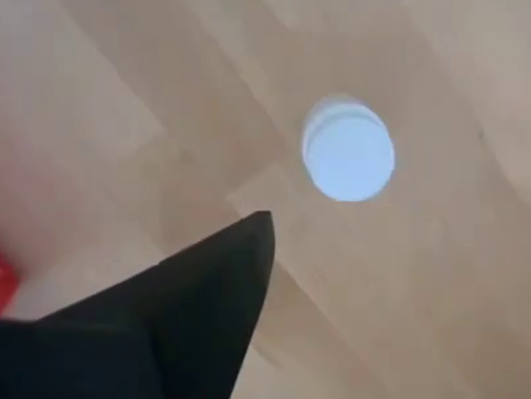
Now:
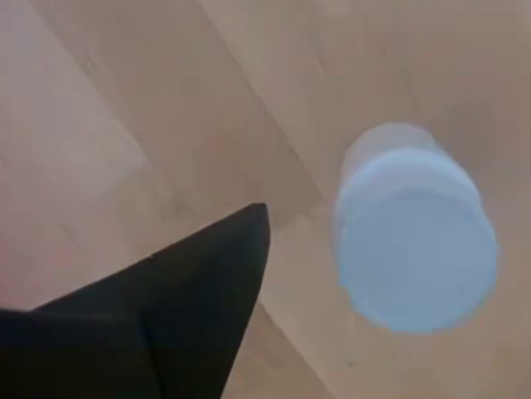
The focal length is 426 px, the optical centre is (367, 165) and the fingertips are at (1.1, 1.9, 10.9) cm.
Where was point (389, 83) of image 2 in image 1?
[329, 67]
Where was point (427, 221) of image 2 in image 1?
[358, 140]
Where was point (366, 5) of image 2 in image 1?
[312, 14]
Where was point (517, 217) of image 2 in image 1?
[417, 152]
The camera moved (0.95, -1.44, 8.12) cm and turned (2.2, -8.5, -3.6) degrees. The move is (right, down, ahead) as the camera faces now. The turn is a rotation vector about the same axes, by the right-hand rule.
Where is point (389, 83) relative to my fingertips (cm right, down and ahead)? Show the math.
Match in image 1: (329, 67)
Lens distortion: small
With the camera's turn undone = (329, 67) rotated by (-2.2, 8.5, 3.6) degrees = (398, 84)
Disparity in x = 398 − 389 = 9 px, too small to triangulate
Depth by eye ≈ 15.7 cm
Right of the camera = (x − centre x) × depth / focal length = (389 − 367) × 15.7 / 426 = 0.8 cm
Down from the camera = (y − centre y) × depth / focal length = (83 − 165) × 15.7 / 426 = -3.0 cm
From the fingertips = (right, down, depth) − fingertips = (0.8, -3.0, 15.7) − (1.1, 1.9, 10.9) = (-0.3, -4.9, 4.8) cm
Would closing now pinch that exact spot? no
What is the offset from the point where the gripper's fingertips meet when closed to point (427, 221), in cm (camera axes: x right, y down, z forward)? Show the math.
Match in image 1: (358, 140)
Lens distortion: small
With the camera's turn undone = (358, 140) rotated by (-2.2, 8.5, 3.6) degrees = (423, 158)
Disparity in y = 158 − 221 = -63 px
Pixels from centre = 158 − 165 = -7 px
Depth = (focal length × move down − pixels from centre × move ahead) / disparity = (426 × (-1.44) − (-7) × 8.12) / (-63) = (-613.44 − (-56.84)) / (-63) = -556.6 / (-63) = 8.8 cm
Right of the camera = (x − centre x) × depth / focal length = (427 − 367) × 8.8 / 426 = 1.2 cm
Down from the camera = (y − centre y) × depth / focal length = (221 − 165) × 8.8 / 426 = 1.2 cm
From the fingertips = (right, down, depth) − fingertips = (1.2, 1.2, 8.8) − (1.1, 1.9, 10.9) = (0.1, -0.7, -2.1) cm
Would closing now pinch that exact spot? maybe
